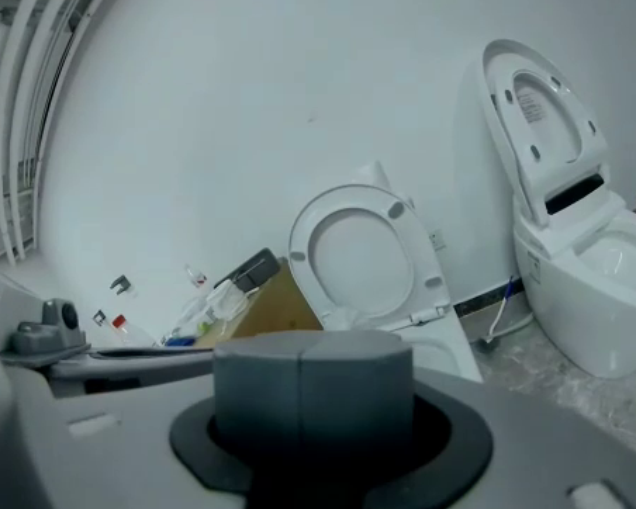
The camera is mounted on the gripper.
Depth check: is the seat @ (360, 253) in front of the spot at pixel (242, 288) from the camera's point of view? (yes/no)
Yes

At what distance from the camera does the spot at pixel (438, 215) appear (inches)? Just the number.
27.7

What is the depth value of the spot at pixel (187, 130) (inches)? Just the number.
28.5

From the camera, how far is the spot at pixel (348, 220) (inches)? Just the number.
19.2

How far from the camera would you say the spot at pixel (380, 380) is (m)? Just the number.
0.052

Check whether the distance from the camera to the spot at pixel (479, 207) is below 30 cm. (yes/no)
No

